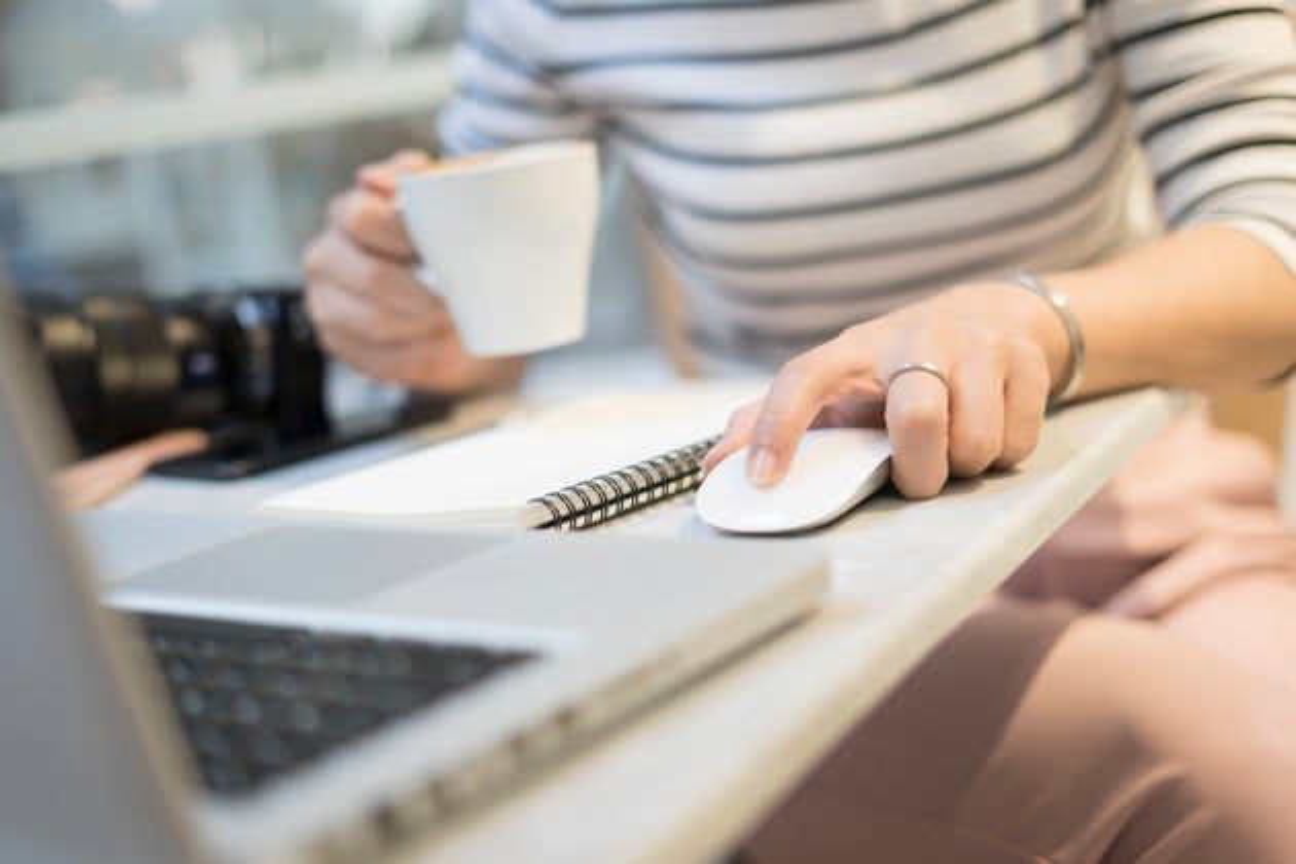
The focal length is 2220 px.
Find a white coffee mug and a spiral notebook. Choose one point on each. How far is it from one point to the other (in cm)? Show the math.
White coffee mug: pixel (509, 241), depth ~ 102.0 cm
Spiral notebook: pixel (546, 463), depth ~ 92.7 cm
Difference in the image plane ~ 10.3 cm
Depth difference = 102.0 - 92.7 = 9.3 cm
Distance = sqrt(difference in the image plane**2 + depth difference**2) = sqrt(10.3**2 + 9.3**2) = 13.9 cm
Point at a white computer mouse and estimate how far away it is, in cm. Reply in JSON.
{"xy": [803, 484], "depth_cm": 82.1}
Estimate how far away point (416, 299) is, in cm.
113.9
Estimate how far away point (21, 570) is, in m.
0.59
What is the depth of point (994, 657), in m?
0.96
